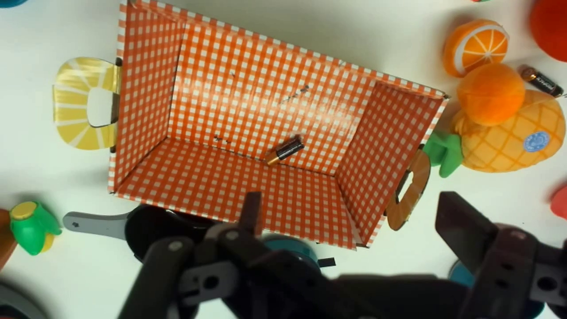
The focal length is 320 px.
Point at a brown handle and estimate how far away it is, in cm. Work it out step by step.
Position in the image: (418, 181)
Edges: (389, 227), (428, 156)
Size in the image = √((428 - 389)² + (227 - 156)²) = 81 px
Physical size ≈ 7.7 cm
Depth = focal length · physical size / size in the image = 320 · 7.7 / 81 = 30.4 cm
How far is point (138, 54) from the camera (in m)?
0.265
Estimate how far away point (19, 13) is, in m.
0.318
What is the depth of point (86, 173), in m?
0.412
